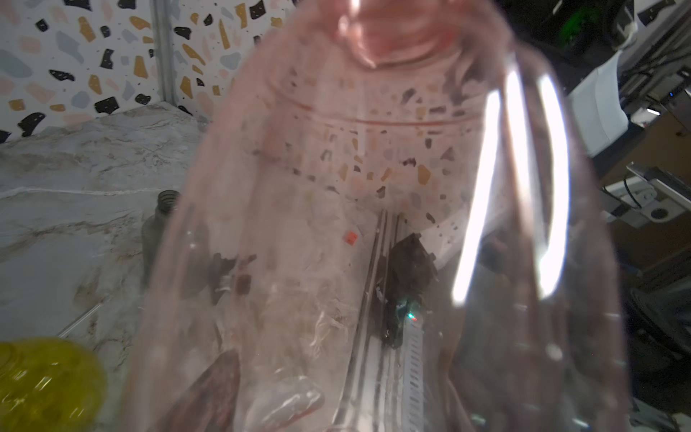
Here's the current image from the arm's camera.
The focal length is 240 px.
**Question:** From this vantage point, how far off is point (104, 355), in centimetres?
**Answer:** 30.1 cm

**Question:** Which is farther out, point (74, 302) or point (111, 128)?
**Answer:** point (111, 128)

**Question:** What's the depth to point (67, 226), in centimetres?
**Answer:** 38.3 cm

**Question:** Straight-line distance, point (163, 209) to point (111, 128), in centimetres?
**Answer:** 44.3 cm

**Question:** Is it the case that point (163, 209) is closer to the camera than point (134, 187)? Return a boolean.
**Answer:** true

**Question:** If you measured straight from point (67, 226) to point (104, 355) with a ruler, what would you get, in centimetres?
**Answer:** 22.2 cm

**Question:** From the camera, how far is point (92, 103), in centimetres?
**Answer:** 57.4 cm

